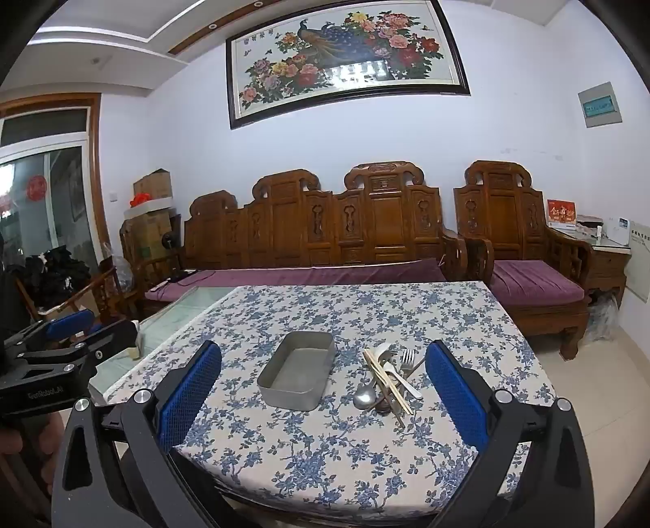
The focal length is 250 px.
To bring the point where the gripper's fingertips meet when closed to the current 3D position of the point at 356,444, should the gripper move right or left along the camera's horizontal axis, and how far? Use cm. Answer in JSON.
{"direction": "right", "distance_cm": 5.3}

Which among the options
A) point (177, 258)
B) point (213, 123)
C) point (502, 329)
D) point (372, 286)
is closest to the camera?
point (502, 329)

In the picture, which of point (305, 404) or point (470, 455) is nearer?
point (470, 455)

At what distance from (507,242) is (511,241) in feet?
0.115

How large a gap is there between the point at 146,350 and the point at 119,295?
32.42 inches

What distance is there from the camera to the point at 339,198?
1623 mm

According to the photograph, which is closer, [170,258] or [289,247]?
[289,247]

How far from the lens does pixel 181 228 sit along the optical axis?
213.1cm

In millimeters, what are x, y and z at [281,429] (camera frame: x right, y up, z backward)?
(-76, -283, -390)

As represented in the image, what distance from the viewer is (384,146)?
1.464m

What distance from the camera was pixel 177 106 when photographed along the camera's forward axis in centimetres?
174.4

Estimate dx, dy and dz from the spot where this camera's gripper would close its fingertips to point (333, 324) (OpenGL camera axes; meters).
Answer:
(0.028, -0.114, -0.608)

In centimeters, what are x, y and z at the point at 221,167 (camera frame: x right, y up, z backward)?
(-85.8, 89.0, -184.1)

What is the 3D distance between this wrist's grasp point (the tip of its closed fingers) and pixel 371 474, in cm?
31.4

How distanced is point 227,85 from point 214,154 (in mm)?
646

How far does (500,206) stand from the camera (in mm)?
1290

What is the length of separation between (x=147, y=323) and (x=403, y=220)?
4.989 ft

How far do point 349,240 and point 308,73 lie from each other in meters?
1.294

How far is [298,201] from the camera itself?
1704mm

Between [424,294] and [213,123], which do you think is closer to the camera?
[424,294]

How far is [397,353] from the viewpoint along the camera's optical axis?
1.844ft

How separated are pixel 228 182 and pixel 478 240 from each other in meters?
1.830

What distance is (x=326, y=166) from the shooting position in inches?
63.65

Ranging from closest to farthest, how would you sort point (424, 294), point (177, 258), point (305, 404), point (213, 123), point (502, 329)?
point (305, 404), point (502, 329), point (424, 294), point (213, 123), point (177, 258)

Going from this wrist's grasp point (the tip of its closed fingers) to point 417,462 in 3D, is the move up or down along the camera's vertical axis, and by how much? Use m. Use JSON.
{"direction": "down", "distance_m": 0.254}

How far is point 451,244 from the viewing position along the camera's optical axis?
1.091m

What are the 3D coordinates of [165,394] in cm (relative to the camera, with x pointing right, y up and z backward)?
(-5.9, -4.5, -7.2)
